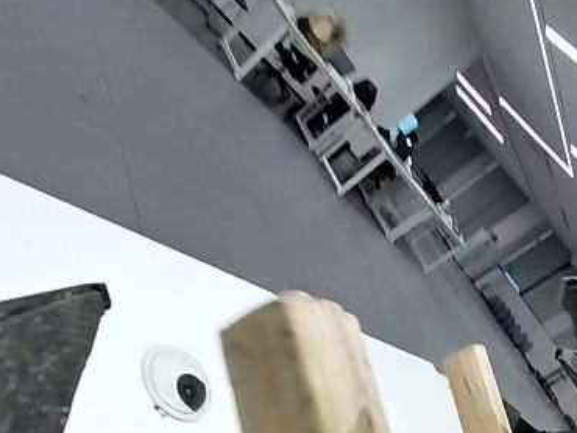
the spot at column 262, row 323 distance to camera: 85 millimeters
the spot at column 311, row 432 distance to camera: 76 millimeters
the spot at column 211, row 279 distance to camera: 454 millimeters
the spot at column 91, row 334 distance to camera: 91 millimeters
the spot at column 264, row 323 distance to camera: 85 millimeters
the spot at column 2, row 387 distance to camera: 69 millimeters
